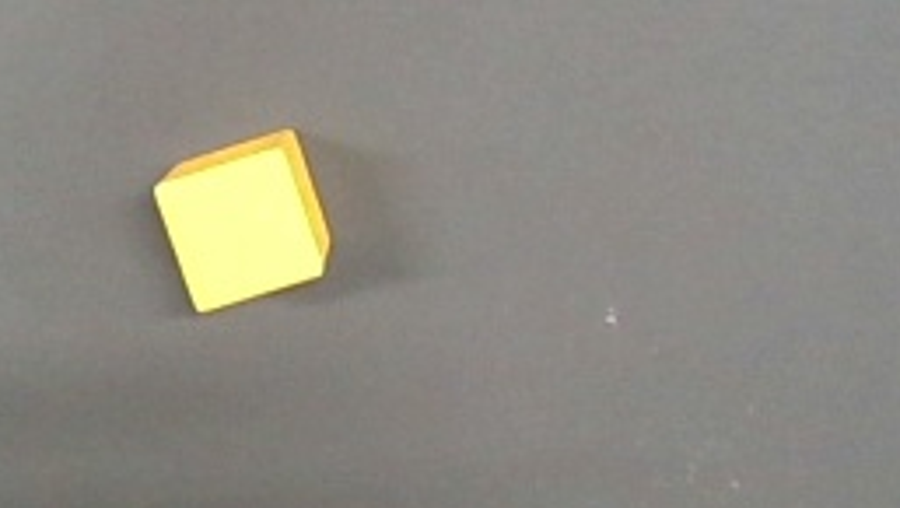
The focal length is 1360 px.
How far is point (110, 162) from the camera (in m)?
0.539
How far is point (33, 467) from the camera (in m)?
0.560
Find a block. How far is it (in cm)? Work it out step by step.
Pixel: (246, 218)
Endpoints: (171, 246), (318, 197)
Size in pixels = sqrt((318 - 171)**2 + (246 - 197)**2) = 155 px
Real size ~ 5.6 cm
Depth = focal length * real size / size in pixels = 1360 * 5.6 / 155 = 49.1 cm
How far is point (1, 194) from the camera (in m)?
0.542
